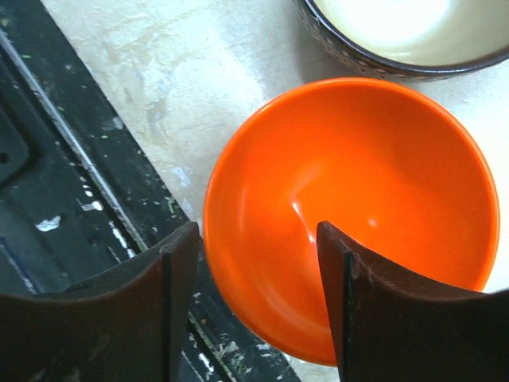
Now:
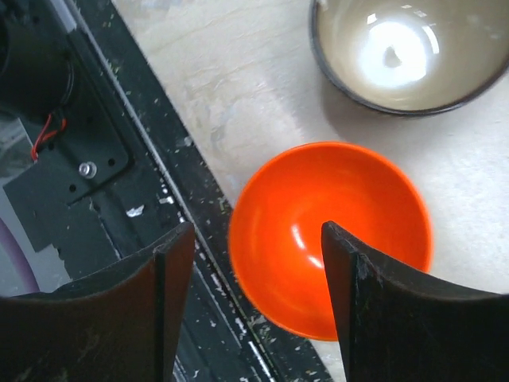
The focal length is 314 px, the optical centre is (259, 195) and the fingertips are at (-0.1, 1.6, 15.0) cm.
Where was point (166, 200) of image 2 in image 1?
[92, 207]
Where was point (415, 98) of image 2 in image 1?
[425, 52]
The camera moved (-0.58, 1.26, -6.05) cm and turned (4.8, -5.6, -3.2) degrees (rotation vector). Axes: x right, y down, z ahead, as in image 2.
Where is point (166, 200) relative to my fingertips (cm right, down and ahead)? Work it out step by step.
Same point in image 1: (92, 207)
Lens distortion: small
Without the rotation = (92, 207) rotated by (-4.8, 5.6, 3.2) degrees = (128, 224)
Disparity in x = 128 - 166 = -38 px
Pixels from centre = 128 - 259 = -131 px
Depth = (focal length * move right - pixels from centre * move ahead) / disparity = (314 * (-0.58) - (-131) * (-6.05)) / (-38) = (-182.12 - 792.55) / (-38) = -974.67 / (-38) = 25.6 cm
Right of the camera = (x - centre x) * depth / focal length = (166 - 259) * 25.6 / 314 = -7.6 cm
Down from the camera = (y - centre y) * depth / focal length = (200 - 195) * 25.6 / 314 = 0.4 cm
From the fingertips = (right, down, depth) - fingertips = (-7.6, 0.4, 25.6) - (-0.1, 1.6, 15.0) = (-7.5, -1.2, 10.6) cm
Between the fingers? no
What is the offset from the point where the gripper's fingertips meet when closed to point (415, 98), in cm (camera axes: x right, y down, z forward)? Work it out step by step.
Same point in image 1: (425, 52)
Lens distortion: small
Without the rotation = (425, 52) rotated by (-4.8, 5.6, 3.2) degrees = (467, 86)
Disparity in x = 467 - 415 = 52 px
Pixels from centre = 467 - 259 = 208 px
Depth = (focal length * move right - pixels from centre * move ahead) / disparity = (314 * (-0.58) - 208 * (-6.05)) / 52 = (-182.12 - (-1258.4)) / 52 = 1076.28 / 52 = 20.7 cm
Right of the camera ≈ 10.4 cm
Down from the camera ≈ -6.5 cm
From the fingertips = (right, down, depth) - fingertips = (10.4, -6.5, 20.7) - (-0.1, 1.6, 15.0) = (10.5, -8.1, 5.7) cm
Between the fingers? no
